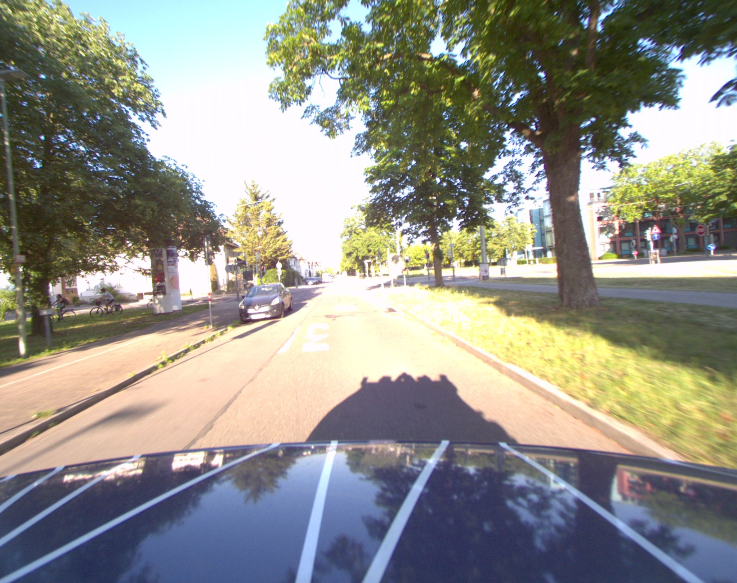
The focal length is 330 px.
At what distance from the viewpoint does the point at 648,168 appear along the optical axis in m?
59.7

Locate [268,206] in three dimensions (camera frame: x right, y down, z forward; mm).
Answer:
(-15524, -12929, 47954)

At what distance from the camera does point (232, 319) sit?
14118mm

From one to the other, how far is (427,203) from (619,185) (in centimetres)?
5765

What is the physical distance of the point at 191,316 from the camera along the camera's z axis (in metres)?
16.5

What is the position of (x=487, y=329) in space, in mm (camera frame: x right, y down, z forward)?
(2617, 852, 7800)

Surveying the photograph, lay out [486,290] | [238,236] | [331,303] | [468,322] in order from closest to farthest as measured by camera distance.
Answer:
[468,322], [486,290], [331,303], [238,236]

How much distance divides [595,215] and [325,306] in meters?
64.2

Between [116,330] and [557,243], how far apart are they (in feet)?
50.8

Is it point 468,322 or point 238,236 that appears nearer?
point 468,322

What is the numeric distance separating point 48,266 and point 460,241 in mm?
73630

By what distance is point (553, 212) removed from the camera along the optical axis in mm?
8285

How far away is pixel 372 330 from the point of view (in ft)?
32.1

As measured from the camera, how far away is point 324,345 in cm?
789

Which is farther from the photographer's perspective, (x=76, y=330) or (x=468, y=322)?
(x=76, y=330)

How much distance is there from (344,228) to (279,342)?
4997 cm

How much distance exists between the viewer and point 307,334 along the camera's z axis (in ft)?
31.6

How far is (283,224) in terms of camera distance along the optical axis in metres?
52.3

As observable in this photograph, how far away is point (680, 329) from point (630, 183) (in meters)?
64.5

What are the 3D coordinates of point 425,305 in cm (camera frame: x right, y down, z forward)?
(202, 49, 1245)

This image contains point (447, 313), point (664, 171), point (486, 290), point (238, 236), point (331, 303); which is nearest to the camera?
point (447, 313)

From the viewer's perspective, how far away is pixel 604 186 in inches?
2542
